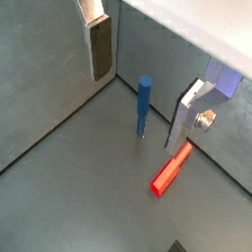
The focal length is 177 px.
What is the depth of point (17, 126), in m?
0.327
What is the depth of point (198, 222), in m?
0.283
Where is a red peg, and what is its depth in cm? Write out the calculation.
Pixel: (171, 170)
Opposite edges: (153, 192), (190, 145)
Span in the image = √((190 − 153)² + (192 − 145)²) = 60 px
Real span ≈ 9.9 cm
Depth = focal length × real span / span in the image = 177 × 9.9 / 60 = 29.2 cm
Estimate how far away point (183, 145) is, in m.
0.332
